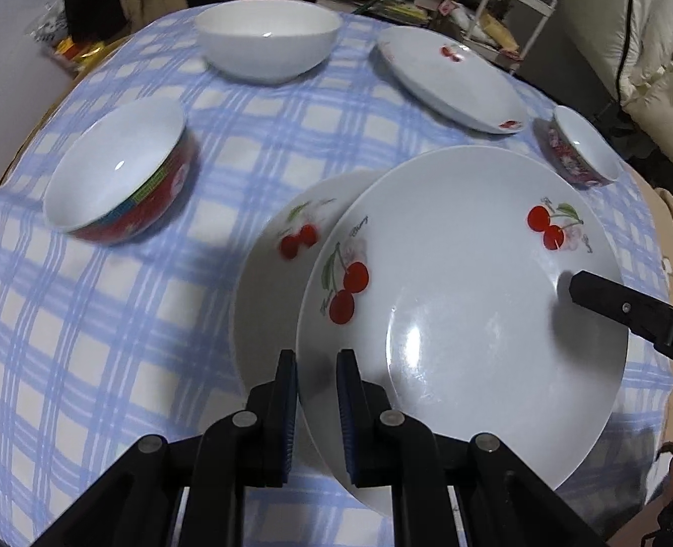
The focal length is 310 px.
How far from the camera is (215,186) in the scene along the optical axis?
200 mm

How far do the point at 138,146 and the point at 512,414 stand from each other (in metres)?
0.303

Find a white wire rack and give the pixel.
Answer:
(514, 17)

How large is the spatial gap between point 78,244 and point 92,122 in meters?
0.148

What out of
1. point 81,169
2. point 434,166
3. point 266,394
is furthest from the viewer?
point 81,169

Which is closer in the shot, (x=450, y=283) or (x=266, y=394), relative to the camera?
(x=266, y=394)

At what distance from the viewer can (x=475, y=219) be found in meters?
0.150

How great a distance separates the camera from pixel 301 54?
21.1 centimetres

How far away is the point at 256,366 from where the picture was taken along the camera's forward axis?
5.79 inches

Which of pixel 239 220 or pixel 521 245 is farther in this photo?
pixel 239 220

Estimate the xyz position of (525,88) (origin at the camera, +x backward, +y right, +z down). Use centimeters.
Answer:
(-34.1, 28.9, -27.7)

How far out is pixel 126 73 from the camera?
23.9cm

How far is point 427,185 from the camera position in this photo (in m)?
0.138

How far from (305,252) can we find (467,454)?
140 millimetres

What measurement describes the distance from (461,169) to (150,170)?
21.0 centimetres

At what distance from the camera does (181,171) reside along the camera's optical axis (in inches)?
6.12

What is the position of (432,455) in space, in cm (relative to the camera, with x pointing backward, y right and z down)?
(-6.2, 2.3, 4.3)

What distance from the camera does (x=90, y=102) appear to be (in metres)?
0.226
